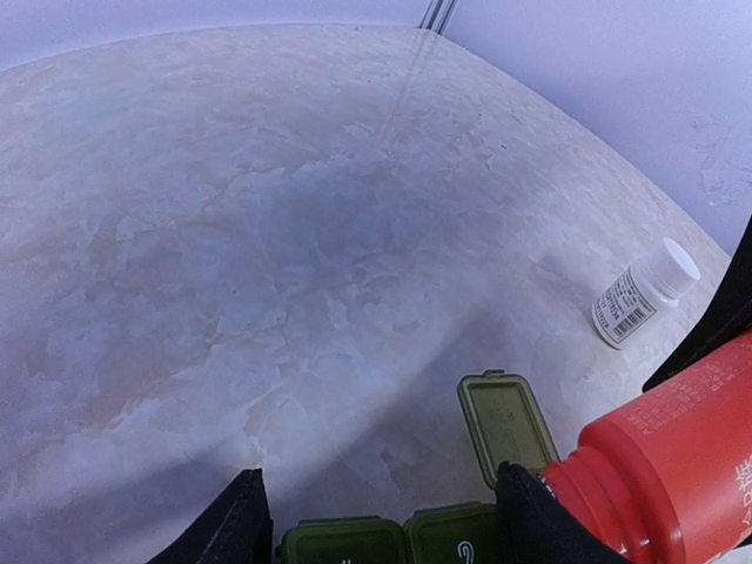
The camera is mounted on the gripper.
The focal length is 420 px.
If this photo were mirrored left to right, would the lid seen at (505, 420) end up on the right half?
No
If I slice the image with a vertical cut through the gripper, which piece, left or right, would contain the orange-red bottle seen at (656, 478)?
Right
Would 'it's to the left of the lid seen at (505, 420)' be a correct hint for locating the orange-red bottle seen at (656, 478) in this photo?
No
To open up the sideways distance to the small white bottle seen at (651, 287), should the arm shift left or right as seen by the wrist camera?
Left
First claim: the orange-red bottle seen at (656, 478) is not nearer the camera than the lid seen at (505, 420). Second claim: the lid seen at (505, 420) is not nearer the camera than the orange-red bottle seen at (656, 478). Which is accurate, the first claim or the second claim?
The second claim
